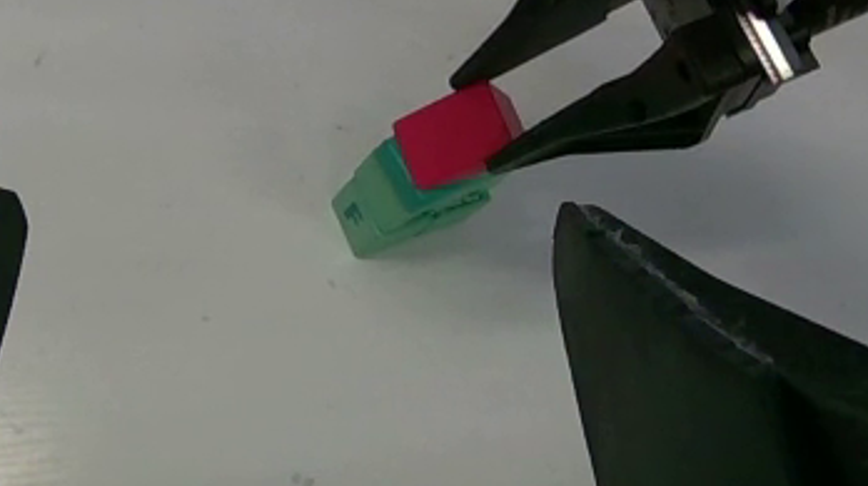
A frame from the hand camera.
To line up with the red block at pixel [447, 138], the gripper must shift right.
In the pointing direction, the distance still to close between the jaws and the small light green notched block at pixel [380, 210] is 0.145 meters.
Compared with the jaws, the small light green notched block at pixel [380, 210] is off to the right.
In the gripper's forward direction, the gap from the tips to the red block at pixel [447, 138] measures 0.149 meters.
